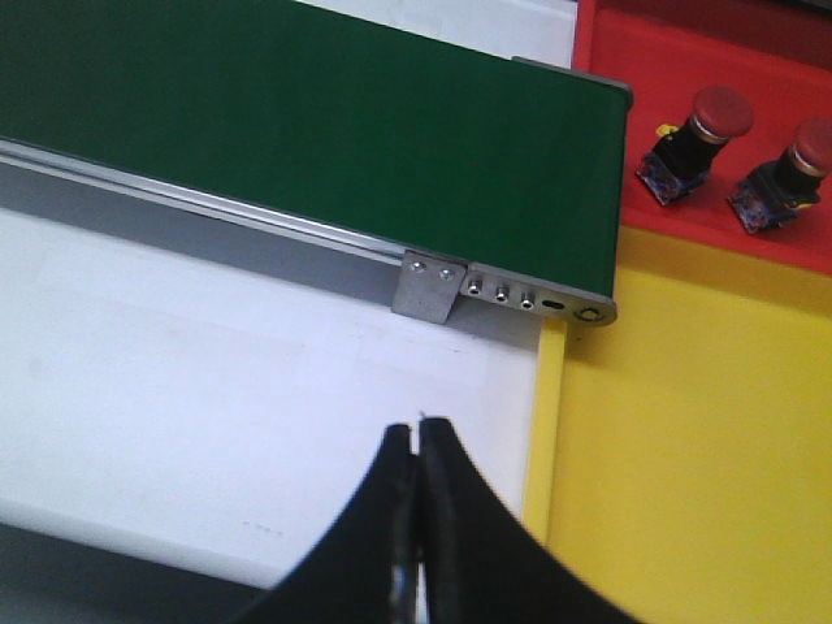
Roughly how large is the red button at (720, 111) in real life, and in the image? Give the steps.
True span: about 3.5 cm
Edges: (693, 111), (752, 111)
Apparent span = 752 - 693 = 59 px
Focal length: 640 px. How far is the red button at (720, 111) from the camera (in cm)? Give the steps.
Distance from the camera = focal length * true span / apparent span = 640 * 3.5 / 59 = 38.0 cm
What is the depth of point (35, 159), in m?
0.325
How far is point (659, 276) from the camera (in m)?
0.418
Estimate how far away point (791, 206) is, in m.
0.414
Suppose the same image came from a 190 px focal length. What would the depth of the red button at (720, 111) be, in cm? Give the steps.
Distance from the camera = focal length * true span / apparent span = 190 * 3.5 / 59 = 11.3 cm
